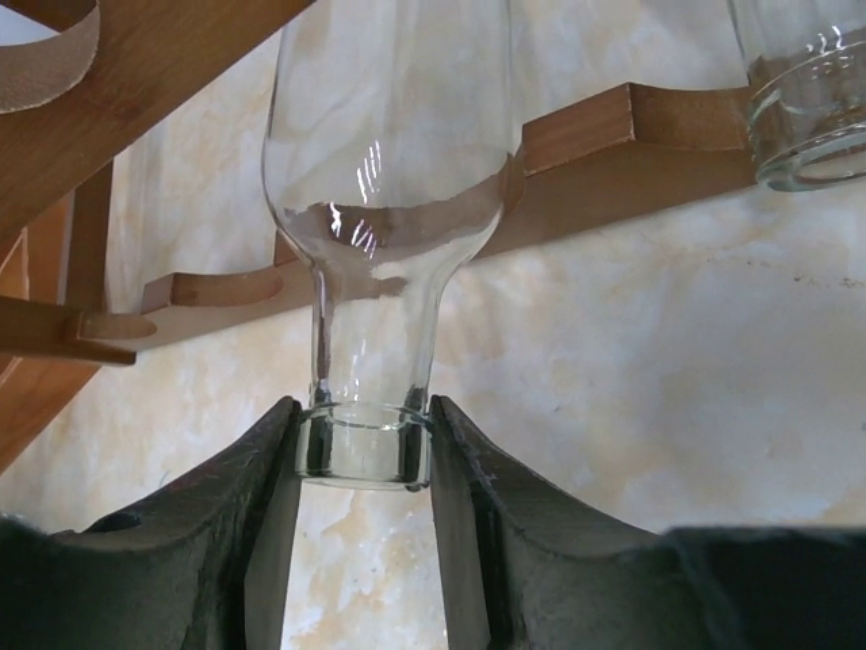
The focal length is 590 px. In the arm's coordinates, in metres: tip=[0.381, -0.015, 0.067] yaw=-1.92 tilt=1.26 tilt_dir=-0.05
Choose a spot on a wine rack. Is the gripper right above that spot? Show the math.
Wine rack: at (12, 149)
Spot straight below the gripper: (484, 425)
Gap right in the picture ~ -0.022 m
Gap up in the picture ~ 0.047 m
Picture right, in the arm's axes = (cos(yaw), sin(yaw)) = (cos(-1.92), sin(-1.92)) = (-0.342, -0.940)
Picture up, in the arm's axes = (-sin(yaw), cos(yaw)) = (0.940, -0.342)
Move = gap right * picture right + gap up * picture up = -0.022 * (-0.342, -0.940) + 0.047 * (0.940, -0.342) = (0.052, 0.005) m
Goal = tip + move = (0.381, -0.015) + (0.052, 0.005) = (0.433, -0.010) m
Distance to move = sqrt(0.052**2 + 0.005**2) = 0.052 m
Lined up (within 0.02 m)? 0.052 >= 0.02, so no
